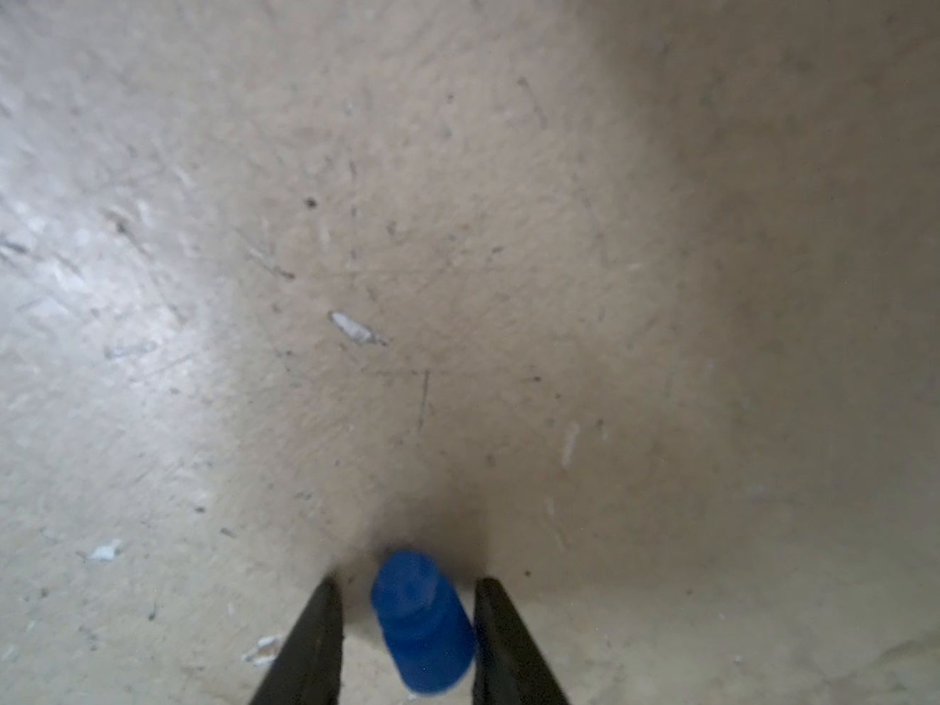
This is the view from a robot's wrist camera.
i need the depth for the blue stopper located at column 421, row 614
8cm.
